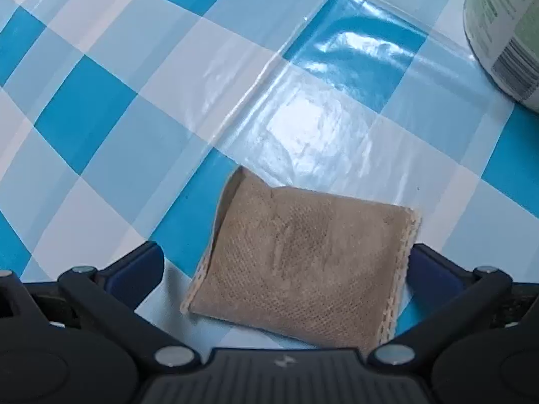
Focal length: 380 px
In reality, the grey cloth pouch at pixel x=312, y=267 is 3.2 in wide.
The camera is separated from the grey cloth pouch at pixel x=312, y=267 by 5.6 in.
